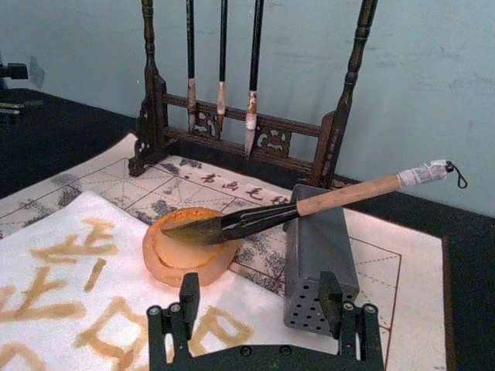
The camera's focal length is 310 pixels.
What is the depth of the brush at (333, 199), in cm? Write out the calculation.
True size ≈ 24.1 cm
Edge pixels: (177, 239), (456, 169)
Size in pixels = √((456 − 177)² + (239 − 169)²) = 288 px
Depth = focal length × true size ÷ size in pixels = 310 × 24.1 ÷ 288 = 25.9 cm
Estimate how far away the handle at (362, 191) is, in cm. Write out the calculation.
True size ≈ 11.3 cm
Edge pixels: (297, 211), (447, 166)
Size in pixels = √((447 − 297)² + (211 − 166)²) = 157 px
Depth = focal length × true size ÷ size in pixels = 310 × 11.3 ÷ 157 = 22.3 cm
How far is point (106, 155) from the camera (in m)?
0.477
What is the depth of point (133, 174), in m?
0.427
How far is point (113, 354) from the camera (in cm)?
22.1
